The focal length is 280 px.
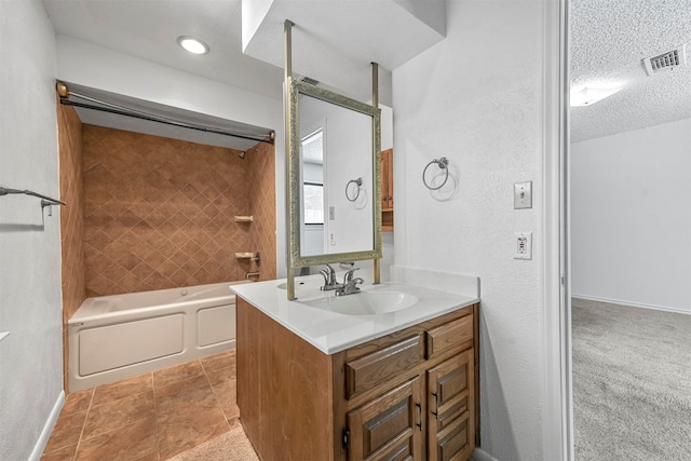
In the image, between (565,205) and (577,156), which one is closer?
(565,205)

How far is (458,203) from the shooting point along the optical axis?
148 cm

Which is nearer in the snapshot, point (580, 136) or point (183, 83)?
point (183, 83)

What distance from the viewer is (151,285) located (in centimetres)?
319

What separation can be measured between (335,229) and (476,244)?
766mm

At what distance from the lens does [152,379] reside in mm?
2256

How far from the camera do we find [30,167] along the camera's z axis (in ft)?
4.85

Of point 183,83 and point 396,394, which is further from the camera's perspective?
point 183,83

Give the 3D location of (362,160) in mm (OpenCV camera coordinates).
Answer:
(107, -448, 1812)

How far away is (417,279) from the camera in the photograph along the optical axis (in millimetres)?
1670

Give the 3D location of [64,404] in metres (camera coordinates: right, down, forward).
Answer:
(-1.91, 1.18, 1.93)

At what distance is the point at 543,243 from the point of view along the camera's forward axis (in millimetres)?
1171

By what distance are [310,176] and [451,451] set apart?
57.8 inches

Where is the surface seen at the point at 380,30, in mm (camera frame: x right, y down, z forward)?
(181, -1033, 1467)

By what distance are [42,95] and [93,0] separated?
0.64 meters

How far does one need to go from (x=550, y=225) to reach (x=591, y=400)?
1.46 m

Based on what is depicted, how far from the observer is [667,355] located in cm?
238

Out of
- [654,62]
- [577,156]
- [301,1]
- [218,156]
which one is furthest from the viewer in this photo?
[577,156]

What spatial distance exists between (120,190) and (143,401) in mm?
2186

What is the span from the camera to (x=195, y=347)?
2576 mm

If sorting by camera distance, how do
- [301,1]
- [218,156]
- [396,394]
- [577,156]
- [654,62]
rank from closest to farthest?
[396,394] → [301,1] → [654,62] → [218,156] → [577,156]

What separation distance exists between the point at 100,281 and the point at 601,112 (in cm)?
586

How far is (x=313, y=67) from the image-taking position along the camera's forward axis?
1788 millimetres
